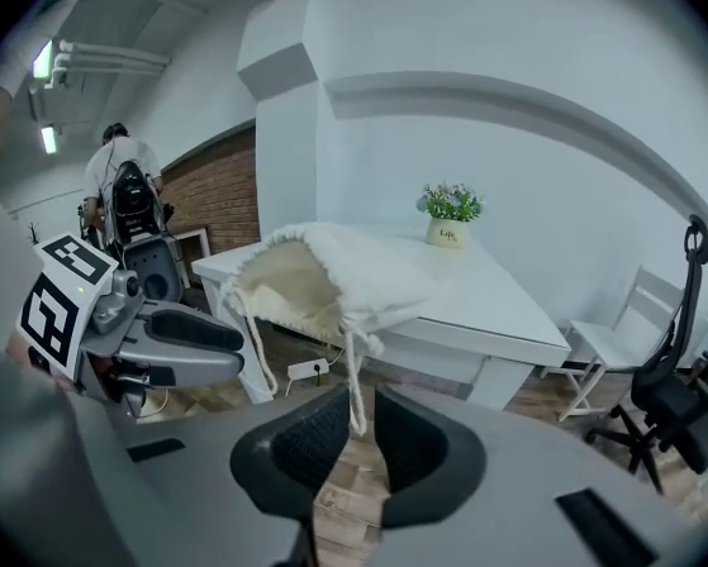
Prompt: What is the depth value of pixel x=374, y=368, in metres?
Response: 1.083 metres.

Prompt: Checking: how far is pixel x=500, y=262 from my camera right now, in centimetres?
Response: 85.4 centimetres.

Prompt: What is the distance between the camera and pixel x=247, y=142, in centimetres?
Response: 108.9 centimetres.

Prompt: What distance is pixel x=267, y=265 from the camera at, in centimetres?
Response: 17.9 centimetres.

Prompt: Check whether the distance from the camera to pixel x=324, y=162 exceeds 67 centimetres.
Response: Yes.

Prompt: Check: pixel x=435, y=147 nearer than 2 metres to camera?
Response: Yes.

